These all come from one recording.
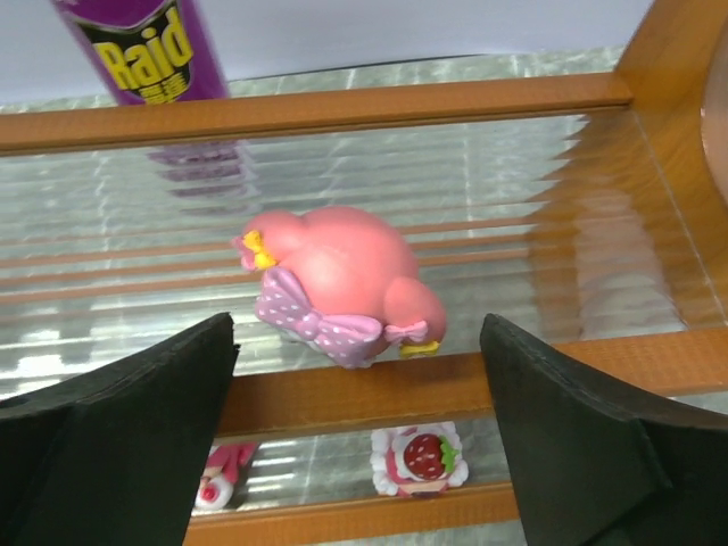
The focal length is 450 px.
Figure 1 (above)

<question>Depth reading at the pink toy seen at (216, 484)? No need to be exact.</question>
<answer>The z-distance from the camera to the pink toy seen at (216, 484) is 25 centimeters.</answer>
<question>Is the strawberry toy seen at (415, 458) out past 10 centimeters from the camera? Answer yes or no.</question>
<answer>yes</answer>
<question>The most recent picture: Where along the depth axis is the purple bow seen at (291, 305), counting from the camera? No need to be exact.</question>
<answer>The purple bow seen at (291, 305) is at a depth of 10 centimeters.</answer>
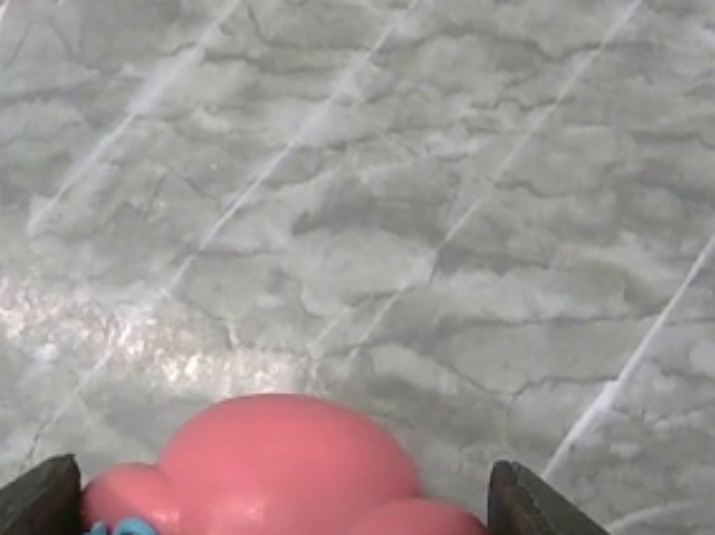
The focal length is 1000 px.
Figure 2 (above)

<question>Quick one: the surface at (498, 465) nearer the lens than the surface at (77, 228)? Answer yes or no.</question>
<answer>yes</answer>
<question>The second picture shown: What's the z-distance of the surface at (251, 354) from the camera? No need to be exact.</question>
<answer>Looking through the camera, the surface at (251, 354) is about 18 centimeters away.</answer>
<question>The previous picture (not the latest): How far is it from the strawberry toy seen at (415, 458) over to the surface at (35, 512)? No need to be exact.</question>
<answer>The strawberry toy seen at (415, 458) and the surface at (35, 512) sit about 17 centimeters from each other.</answer>
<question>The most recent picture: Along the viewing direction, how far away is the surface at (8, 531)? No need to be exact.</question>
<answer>The surface at (8, 531) lies at roughly 11 centimeters from the camera.</answer>
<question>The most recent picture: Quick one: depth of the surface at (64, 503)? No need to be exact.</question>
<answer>The range from the camera to the surface at (64, 503) is 13 centimeters.</answer>
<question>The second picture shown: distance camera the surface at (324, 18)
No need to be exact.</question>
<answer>The surface at (324, 18) sits 20 centimeters from the camera.</answer>
